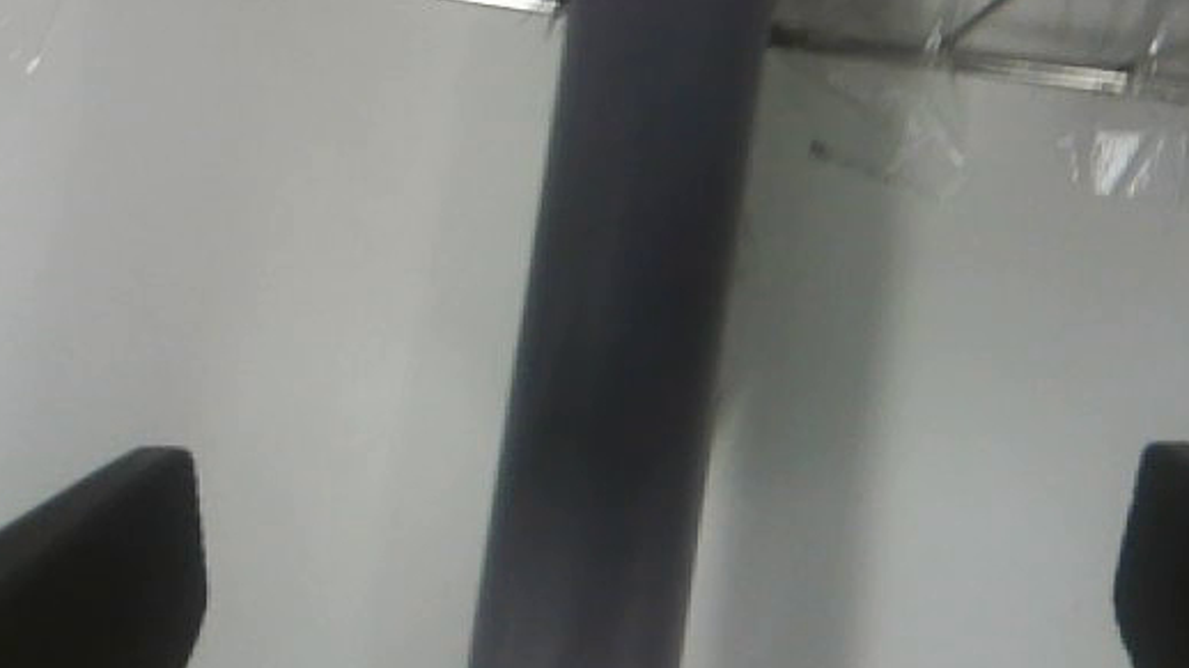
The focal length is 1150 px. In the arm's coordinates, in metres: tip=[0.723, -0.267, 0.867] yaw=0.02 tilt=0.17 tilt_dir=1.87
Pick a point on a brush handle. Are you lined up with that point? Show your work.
Brush handle: at (630, 292)
Going straight down, the gripper lands at: (669, 404)
Gap right in the image ≈ -0.006 m
Gap up in the image ≈ 0.014 m
Image right, in the arm's axes = (cos(yaw), sin(yaw)) = (cos(0.02), sin(0.02)) = (1.000, 0.020)
Image up, in the arm's axes = (-sin(yaw), cos(yaw)) = (-0.020, 1.000)
Move = gap right * image right + gap up * image up = -0.006 * (1.000, 0.020) + 0.014 * (-0.020, 1.000) = (-0.006, 0.014) m
Target = tip + move = (0.723, -0.267) + (-0.006, 0.014) = (0.717, -0.253) m
Distance to move = sqrt((-0.006)^2 + 0.014^2) = 0.015 m
Lined up (within 0.02 m)? 0.015 < 0.02, so yes
